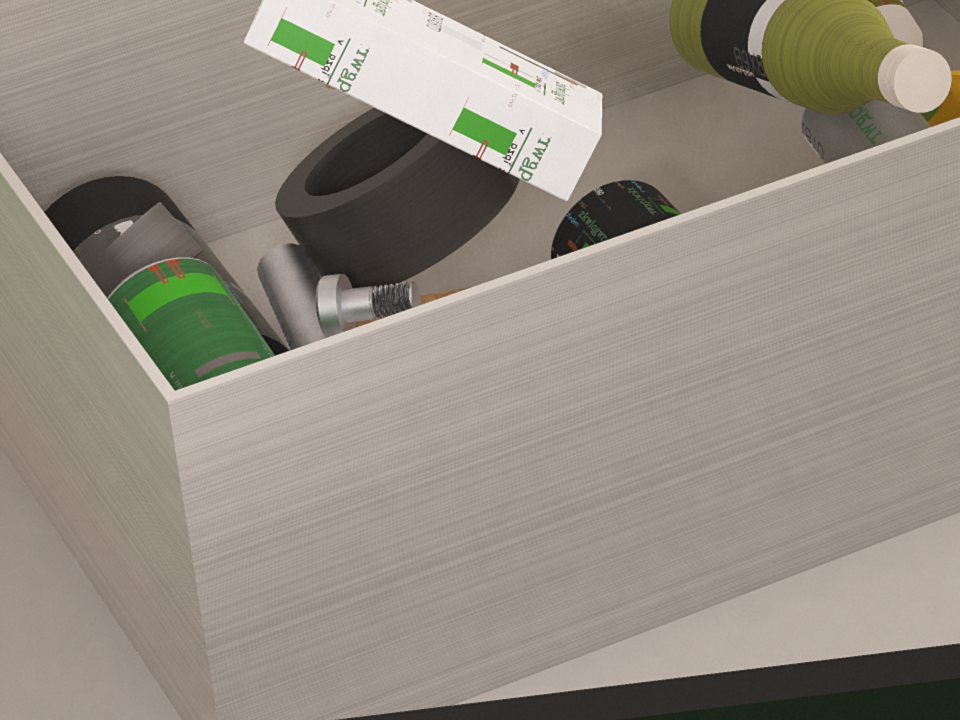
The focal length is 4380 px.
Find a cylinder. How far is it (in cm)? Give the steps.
Pixel: (151, 241)
Opposite edges: (125, 275), (180, 226)
Apparent size = sqrt((180 - 125)^2 + (275 - 226)^2) = 74 px
Physical size ≈ 3.5 cm
Distance = focal length * physical size / apparent size = 4380 * 3.5 / 74 = 207.2 cm
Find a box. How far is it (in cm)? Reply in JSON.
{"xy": [441, 82], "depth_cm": 199.2}
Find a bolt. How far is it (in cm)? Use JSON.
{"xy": [359, 302], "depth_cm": 203.0}
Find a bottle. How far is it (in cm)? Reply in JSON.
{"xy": [809, 53], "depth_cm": 210.8}
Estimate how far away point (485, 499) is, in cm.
194.0
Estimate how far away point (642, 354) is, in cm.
193.6
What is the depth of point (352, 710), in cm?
197.1
